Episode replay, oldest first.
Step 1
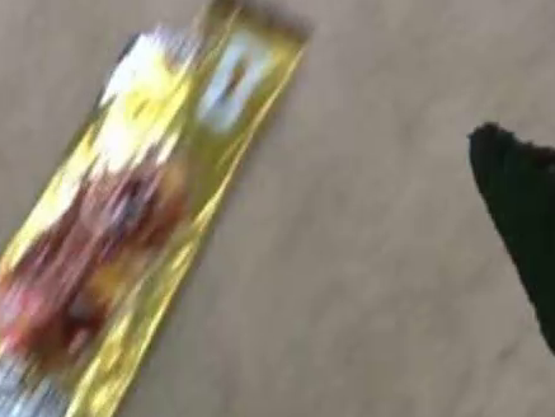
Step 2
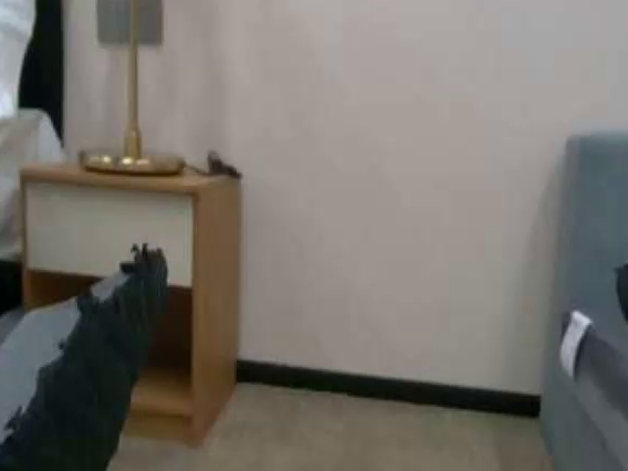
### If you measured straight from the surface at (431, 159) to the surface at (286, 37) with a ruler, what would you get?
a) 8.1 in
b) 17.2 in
b

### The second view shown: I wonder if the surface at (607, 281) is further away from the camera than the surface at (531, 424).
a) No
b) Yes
a

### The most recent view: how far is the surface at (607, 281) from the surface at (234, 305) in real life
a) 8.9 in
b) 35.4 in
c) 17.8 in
b

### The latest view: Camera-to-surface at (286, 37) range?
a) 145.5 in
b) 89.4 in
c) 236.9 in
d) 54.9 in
d

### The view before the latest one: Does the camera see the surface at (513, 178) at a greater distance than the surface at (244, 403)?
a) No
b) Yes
a

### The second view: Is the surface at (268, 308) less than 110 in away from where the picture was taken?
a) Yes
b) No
a

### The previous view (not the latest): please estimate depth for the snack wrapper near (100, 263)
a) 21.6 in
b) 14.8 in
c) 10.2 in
c

